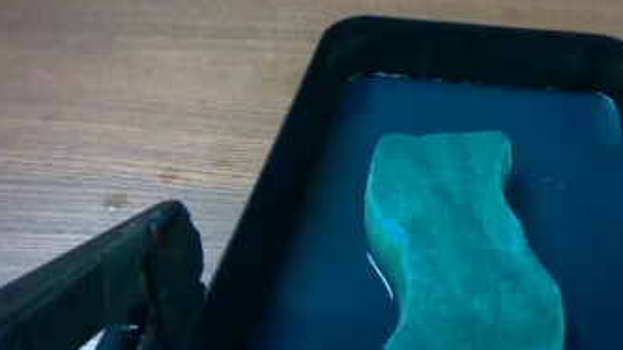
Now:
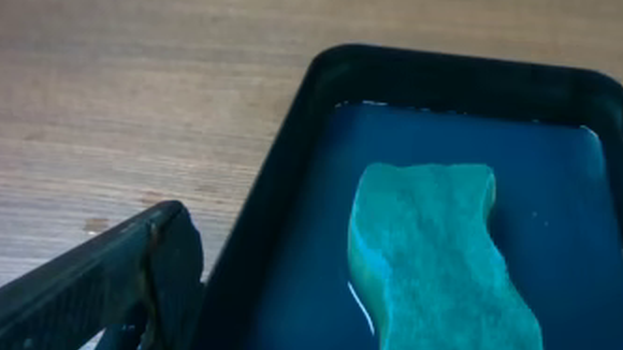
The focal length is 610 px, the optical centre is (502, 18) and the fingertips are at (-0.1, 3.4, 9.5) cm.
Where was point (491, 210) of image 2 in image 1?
[507, 177]
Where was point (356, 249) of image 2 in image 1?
[373, 218]
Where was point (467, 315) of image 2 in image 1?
[486, 280]
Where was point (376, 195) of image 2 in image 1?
[392, 165]
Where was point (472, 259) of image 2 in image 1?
[489, 225]
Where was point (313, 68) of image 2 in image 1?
[324, 42]
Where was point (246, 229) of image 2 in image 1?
[260, 204]
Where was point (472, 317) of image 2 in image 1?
[491, 282]
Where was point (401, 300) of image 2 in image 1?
[419, 267]
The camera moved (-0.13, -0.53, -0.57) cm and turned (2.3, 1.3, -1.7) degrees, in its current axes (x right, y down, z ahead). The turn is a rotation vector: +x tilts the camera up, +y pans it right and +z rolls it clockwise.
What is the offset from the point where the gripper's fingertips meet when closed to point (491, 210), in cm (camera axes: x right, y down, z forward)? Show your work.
Match in image 1: (507, 177)
Lens distortion: small
Corrected for the turn = (507, 177) rotated by (-2.3, -1.3, 1.7) degrees = (488, 203)
Parallax in y = 203 − 210 = -7 px, too small to triangulate
Depth by eye ≈ 29.0 cm
Right of the camera = (x − centre x) × depth ÷ focal length = (491 − 502) × 29.0 ÷ 610 = -0.5 cm
Down from the camera = (y − centre y) × depth ÷ focal length = (210 − 18) × 29.0 ÷ 610 = 9.1 cm
From the fingertips = (right, down, depth) − fingertips = (-0.5, 9.1, 29.0) − (-0.1, 3.4, 9.5) = (-0.4, 5.7, 19.5) cm
Between the fingers? no
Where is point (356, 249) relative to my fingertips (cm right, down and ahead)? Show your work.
Match in image 1: (373, 218)
Lens distortion: small
Corrected for the turn = (373, 218) rotated by (-2.3, -1.3, 1.7) degrees = (350, 242)
Parallax in y = 242 − 249 = -7 px, too small to triangulate
Depth by eye ≈ 26.1 cm
Right of the camera = (x − centre x) × depth ÷ focal length = (356 − 502) × 26.1 ÷ 610 = -6.2 cm
Down from the camera = (y − centre y) × depth ÷ focal length = (249 − 18) × 26.1 ÷ 610 = 9.9 cm
From the fingertips = (right, down, depth) − fingertips = (-6.2, 9.9, 26.1) − (-0.1, 3.4, 9.5) = (-6.1, 6.5, 16.6) cm
Between the fingers? no
